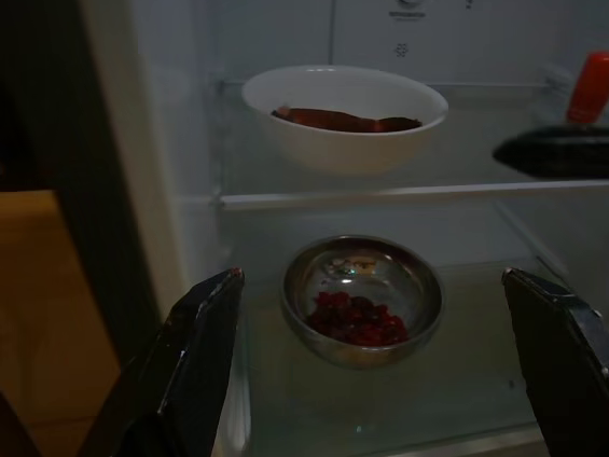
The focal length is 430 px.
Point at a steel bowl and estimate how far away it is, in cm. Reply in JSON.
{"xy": [370, 267], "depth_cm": 50.1}
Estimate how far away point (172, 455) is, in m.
0.069
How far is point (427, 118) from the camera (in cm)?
32.4
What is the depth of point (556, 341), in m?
0.081
